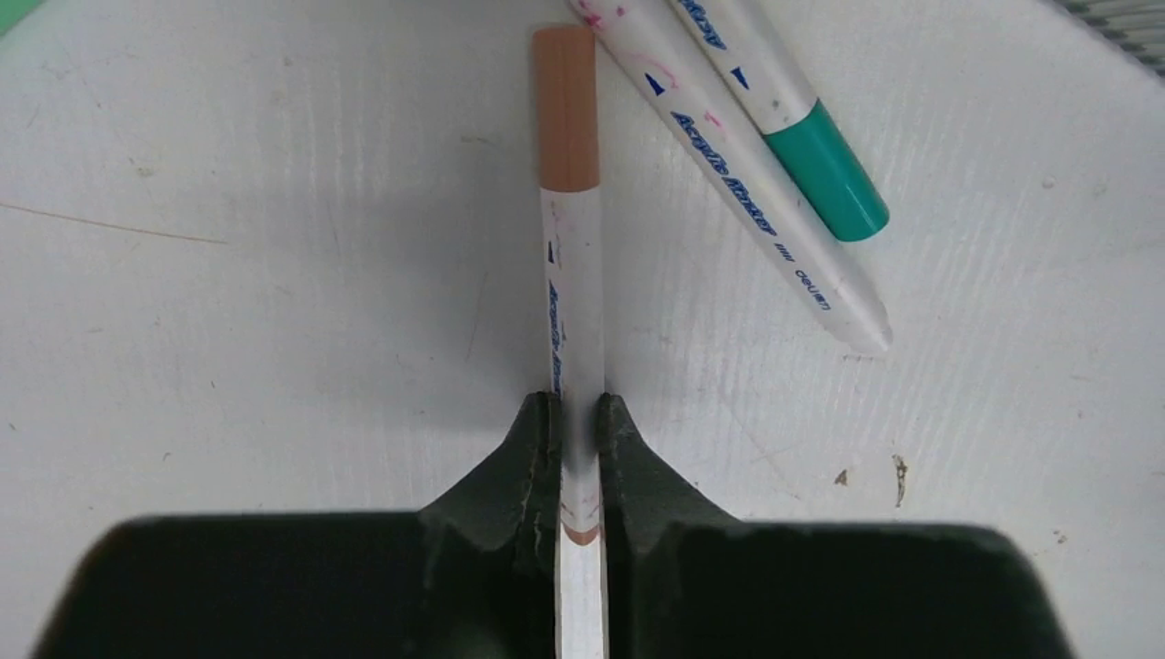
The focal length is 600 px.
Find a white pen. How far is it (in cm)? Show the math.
Position in the image: (709, 122)
Edges: (715, 185), (766, 146)
Size in the image = sqrt((766 - 715)^2 + (185 - 146)^2) = 64 px
True size: about 1.3 cm
Depth = focal length * true size / size in the image = 600 * 1.3 / 64 = 12.2 cm
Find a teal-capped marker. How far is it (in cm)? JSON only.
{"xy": [838, 206], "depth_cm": 12.6}
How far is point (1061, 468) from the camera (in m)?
0.161
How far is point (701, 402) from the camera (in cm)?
15.3
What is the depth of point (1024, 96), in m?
0.124
